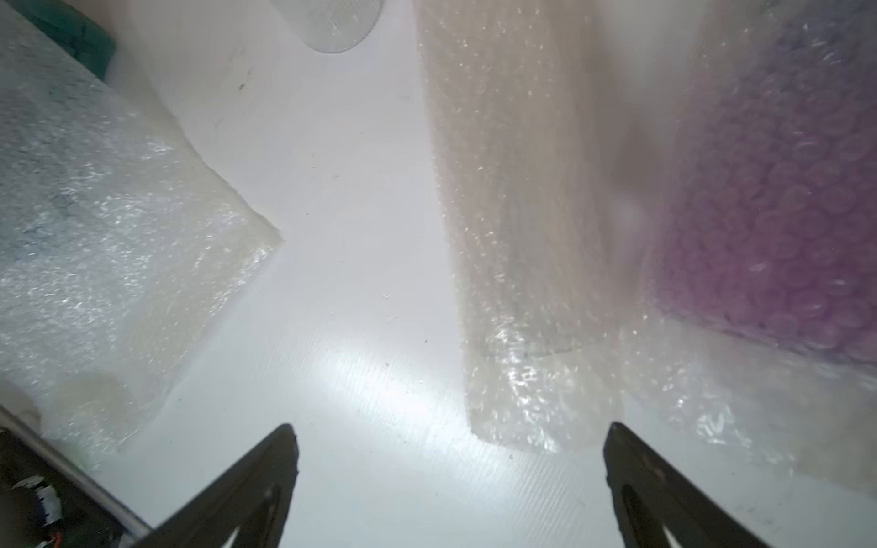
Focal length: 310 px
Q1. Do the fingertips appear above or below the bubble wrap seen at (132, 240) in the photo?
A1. below

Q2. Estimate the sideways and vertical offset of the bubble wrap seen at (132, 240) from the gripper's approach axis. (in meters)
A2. left: 0.311, down: 0.024

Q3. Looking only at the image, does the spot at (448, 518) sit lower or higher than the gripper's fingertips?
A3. lower

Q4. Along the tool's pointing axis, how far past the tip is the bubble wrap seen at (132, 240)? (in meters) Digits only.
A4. 0.220

